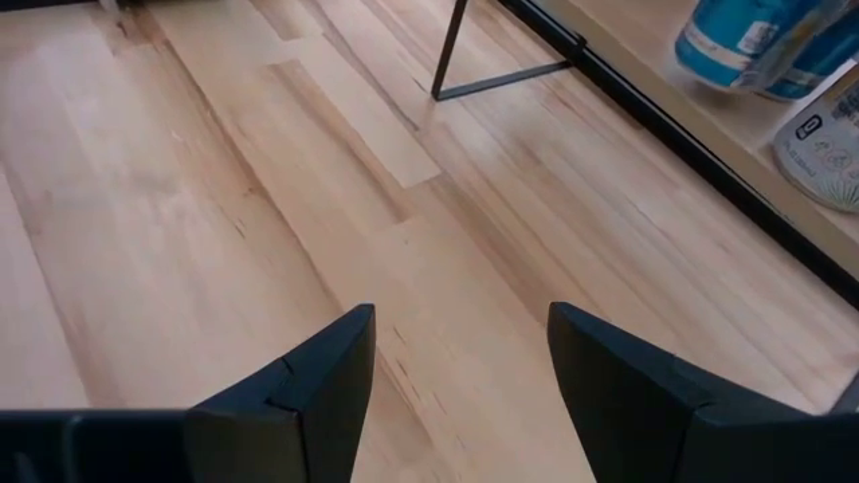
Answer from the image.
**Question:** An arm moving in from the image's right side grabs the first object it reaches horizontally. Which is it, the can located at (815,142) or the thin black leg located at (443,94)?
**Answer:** the can

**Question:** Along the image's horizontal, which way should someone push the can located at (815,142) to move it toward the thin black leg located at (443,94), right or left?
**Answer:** left

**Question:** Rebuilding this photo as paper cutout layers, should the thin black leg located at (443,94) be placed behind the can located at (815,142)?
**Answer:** yes

